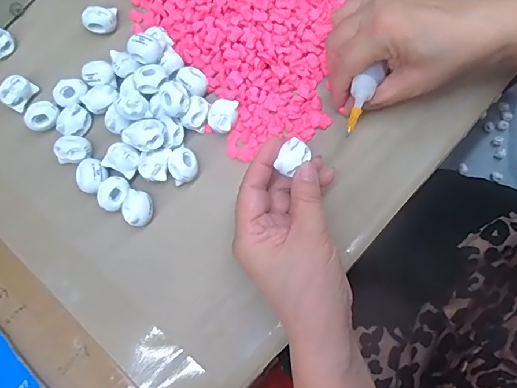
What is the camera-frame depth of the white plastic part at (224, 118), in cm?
33.9
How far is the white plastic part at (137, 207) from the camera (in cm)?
32.4
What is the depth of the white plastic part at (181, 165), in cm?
32.9
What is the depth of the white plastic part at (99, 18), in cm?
36.3
